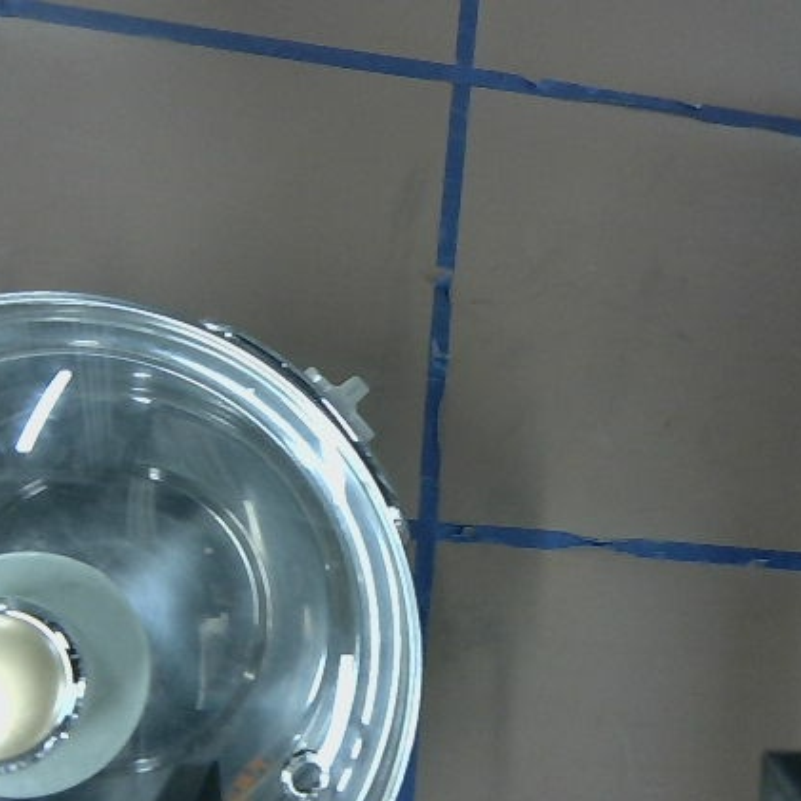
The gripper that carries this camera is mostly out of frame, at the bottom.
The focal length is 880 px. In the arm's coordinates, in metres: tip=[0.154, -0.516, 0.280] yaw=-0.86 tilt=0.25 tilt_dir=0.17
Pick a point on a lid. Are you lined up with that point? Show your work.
Lid: pixel (137, 569)
Spot straight below the gripper: (402, 677)
Gap right in the picture ≈ -0.106 m
Gap up in the picture ≈ 0.037 m
Picture right, in the arm's axes = (cos(yaw), sin(yaw)) = (cos(-0.86), sin(-0.86)) = (0.652, -0.758)
Picture up, in the arm's axes = (-sin(yaw), cos(yaw)) = (0.758, 0.652)
Move = gap right × picture right + gap up × picture up = -0.106 × (0.652, -0.758) + 0.037 × (0.758, 0.652) = (-0.041, 0.104) m
Target = tip + move = (0.154, -0.516) + (-0.041, 0.104) = (0.113, -0.412) m
Length of the move = √((-0.041)² + 0.104²) = 0.112 m
Lined up (within 0.02 m)? 0.112 ≥ 0.02, so no
